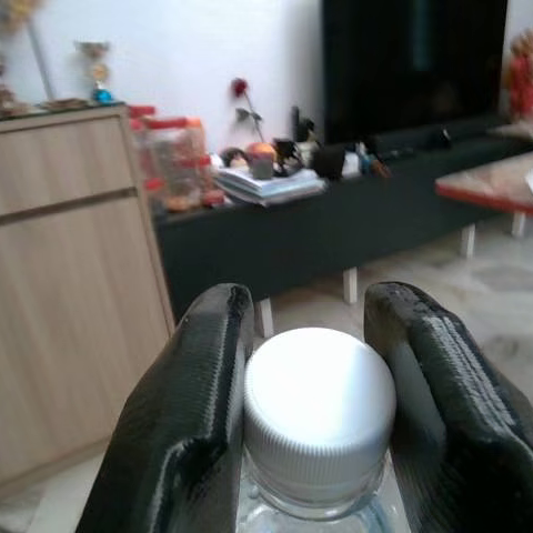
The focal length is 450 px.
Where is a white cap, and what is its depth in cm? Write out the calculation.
Position in the image: (319, 388)
Endpoints: (319, 329), (319, 504)
Span in the image = 504 - 329 = 175 px
Real span ~ 3.1 cm
Depth = focal length * real span / span in the image = 450 * 3.1 / 175 = 8.0 cm
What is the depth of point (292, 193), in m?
1.281
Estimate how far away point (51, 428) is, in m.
1.027
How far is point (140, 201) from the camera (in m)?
0.968
